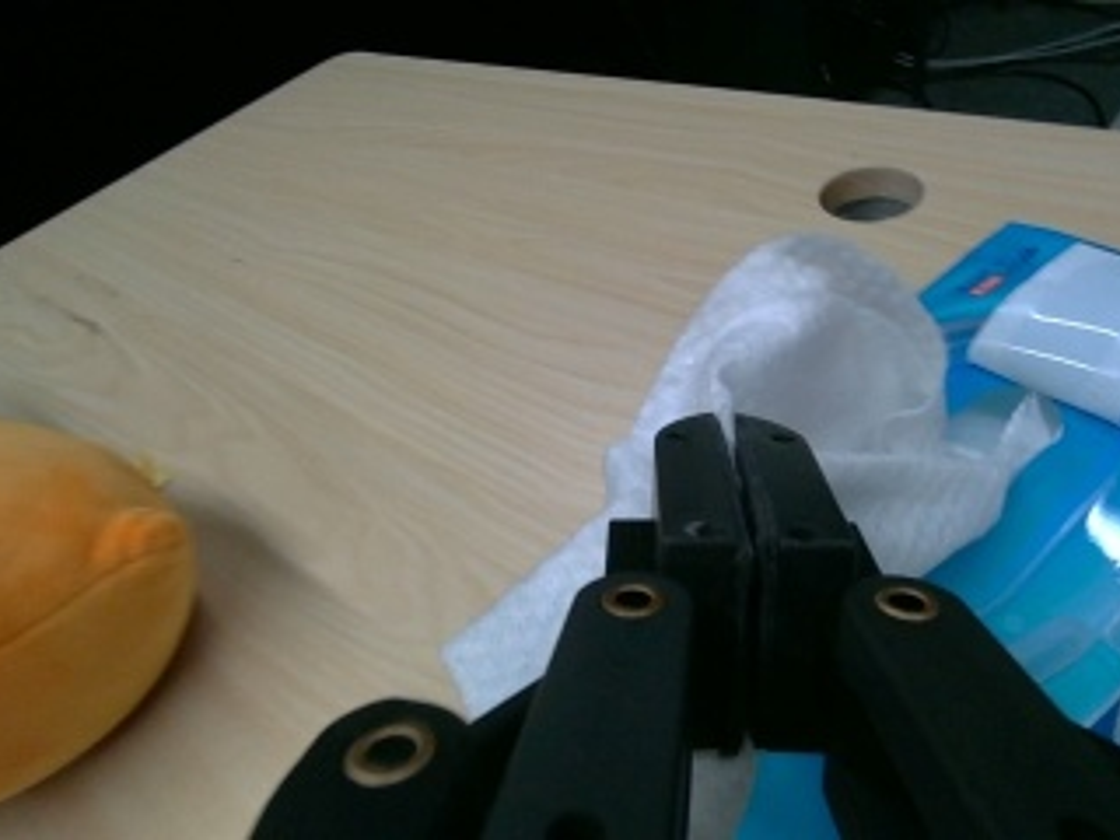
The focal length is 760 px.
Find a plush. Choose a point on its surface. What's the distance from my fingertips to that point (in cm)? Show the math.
Where the fingertips would meet: at (707, 464), depth: about 11.2 cm
Plush: at (47, 533), depth: about 21.2 cm
Ahead = object depth - fingertip depth = 21.2 - 11.2 = 10.0 cm
Right of the fingertips: about -17.7 cm
Down from the fingertips: about 2.5 cm
Total distance = sqrt(ahead^2 + right^2 + down^2) = sqrt(10.0^2 + (-17.7)^2 + 2.5^2) = 20.5 cm
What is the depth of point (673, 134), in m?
0.452
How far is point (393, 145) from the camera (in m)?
0.526
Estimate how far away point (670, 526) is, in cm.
7.8
